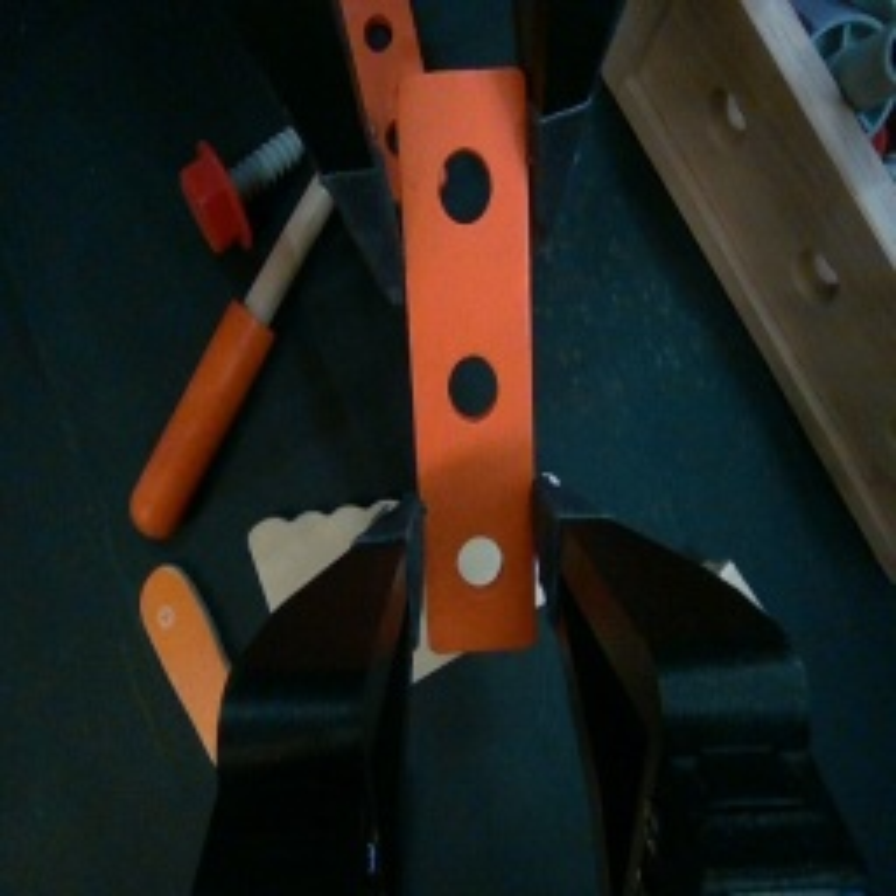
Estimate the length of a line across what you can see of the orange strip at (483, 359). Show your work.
Actual span ≈ 2.8 cm
Edge pixels: (413, 363), (528, 358)
Span in pixels = √((528 − 413)² + (363 − 358)²) = 115 px
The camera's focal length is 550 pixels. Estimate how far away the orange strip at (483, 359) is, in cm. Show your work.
Distance from the camera = focal length × actual span / span in pixels = 550 × 2.8 / 115 = 13.4 cm
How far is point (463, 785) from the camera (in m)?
0.214
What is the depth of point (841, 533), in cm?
22.1
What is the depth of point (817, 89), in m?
0.157
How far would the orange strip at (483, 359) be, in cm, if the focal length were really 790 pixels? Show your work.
Distance from the camera = focal length × actual span / span in pixels = 790 × 2.8 / 115 = 19.2 cm
